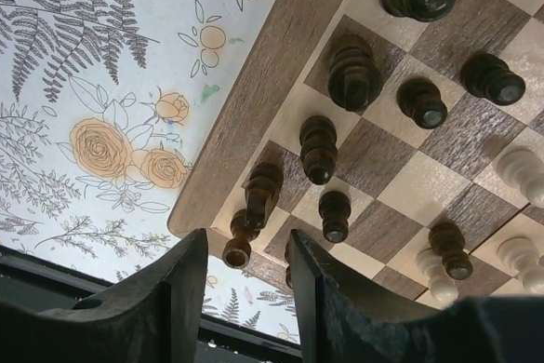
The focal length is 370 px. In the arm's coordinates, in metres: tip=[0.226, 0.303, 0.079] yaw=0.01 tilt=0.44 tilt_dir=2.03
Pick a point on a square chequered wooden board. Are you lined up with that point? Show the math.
Square chequered wooden board: at (408, 177)
Spot straight below the gripper: (249, 231)
Error right in the picture ≈ 0.069 m
Error up in the picture ≈ 0.014 m
Picture right, in the arm's axes = (cos(yaw), sin(yaw)) = (cos(0.01), sin(0.01)) = (1.000, 0.010)
Picture up, in the arm's axes = (-sin(yaw), cos(yaw)) = (-0.010, 1.000)
Move = error right * picture right + error up * picture up = 0.069 * (1.000, 0.010) + 0.014 * (-0.010, 1.000) = (0.069, 0.015) m
Target = tip + move = (0.226, 0.303) + (0.069, 0.015) = (0.295, 0.318) m
Distance to move = sqrt(0.069^2 + 0.015^2) = 0.071 m
Lined up (within 0.02 m)? 0.071 >= 0.02, so no
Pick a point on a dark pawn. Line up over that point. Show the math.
Dark pawn: at (486, 77)
Spot straight below the gripper: (249, 231)
Error right in the picture ≈ 0.083 m
Error up in the picture ≈ 0.063 m
Picture right, in the arm's axes = (cos(yaw), sin(yaw)) = (cos(0.01), sin(0.01)) = (1.000, 0.010)
Picture up, in the arm's axes = (-sin(yaw), cos(yaw)) = (-0.010, 1.000)
Move = error right * picture right + error up * picture up = 0.083 * (1.000, 0.010) + 0.063 * (-0.010, 1.000) = (0.082, 0.064) m
Target = tip + move = (0.226, 0.303) + (0.082, 0.064) = (0.308, 0.367) m
Distance to move = sqrt(0.082^2 + 0.064^2) = 0.104 m
Lined up before the move (within 0.02 m)? 0.104 >= 0.02, so no
